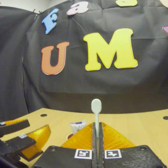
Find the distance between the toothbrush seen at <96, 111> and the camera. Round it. 14 centimetres
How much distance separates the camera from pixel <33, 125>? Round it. 54 centimetres
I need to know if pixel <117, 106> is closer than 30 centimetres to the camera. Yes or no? no
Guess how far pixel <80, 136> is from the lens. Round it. 10 centimetres
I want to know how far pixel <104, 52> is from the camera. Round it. 65 centimetres
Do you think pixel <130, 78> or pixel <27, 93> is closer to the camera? pixel <130, 78>
